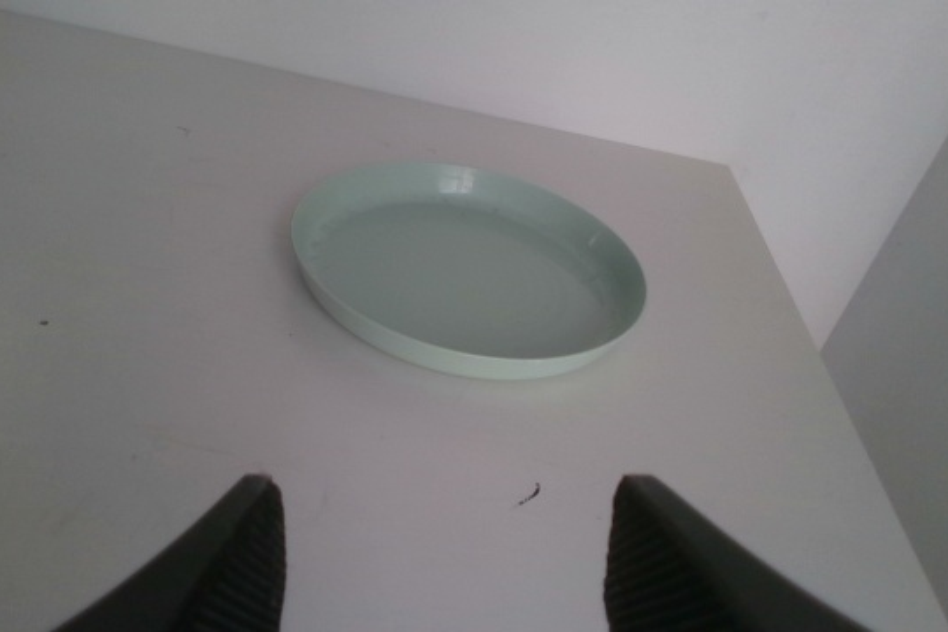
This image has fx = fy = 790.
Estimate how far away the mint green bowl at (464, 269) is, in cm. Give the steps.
Real span ~ 18.0 cm
Edges: (291, 236), (642, 307)
Span in pixels = sqrt((642 - 291)**2 + (307 - 236)**2) = 358 px
Distance from the camera = focal length * real span / span in pixels = 790 * 18.0 / 358 = 39.7 cm
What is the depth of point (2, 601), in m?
0.231
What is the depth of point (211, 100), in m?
0.554
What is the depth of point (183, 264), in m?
0.387
